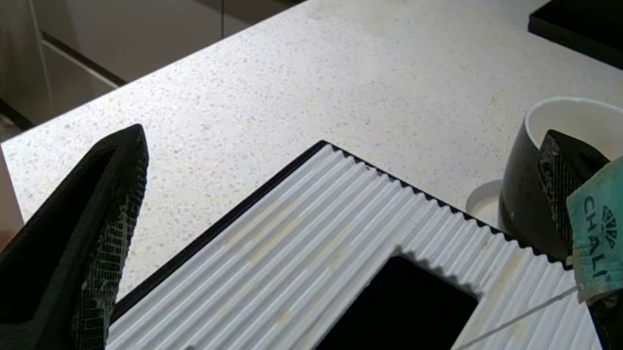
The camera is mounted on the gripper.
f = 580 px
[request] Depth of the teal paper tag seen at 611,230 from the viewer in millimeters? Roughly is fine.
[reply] Looks like 101 millimeters.
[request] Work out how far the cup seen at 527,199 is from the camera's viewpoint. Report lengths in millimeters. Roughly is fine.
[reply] Estimated at 353 millimeters.
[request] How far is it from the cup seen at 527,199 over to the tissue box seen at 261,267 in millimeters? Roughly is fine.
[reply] About 229 millimeters apart.
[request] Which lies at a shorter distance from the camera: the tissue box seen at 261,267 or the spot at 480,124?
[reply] The tissue box seen at 261,267 is nearer the lens.
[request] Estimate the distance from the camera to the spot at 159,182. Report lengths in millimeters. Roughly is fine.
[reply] 417 millimeters, roughly.
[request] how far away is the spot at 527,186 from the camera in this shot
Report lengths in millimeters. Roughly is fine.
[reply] It's roughly 349 millimeters from the lens.
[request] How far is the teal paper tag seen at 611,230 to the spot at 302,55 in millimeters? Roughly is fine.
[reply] They're about 498 millimeters apart.
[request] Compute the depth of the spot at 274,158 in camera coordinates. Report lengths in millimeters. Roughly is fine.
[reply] Close to 454 millimeters.
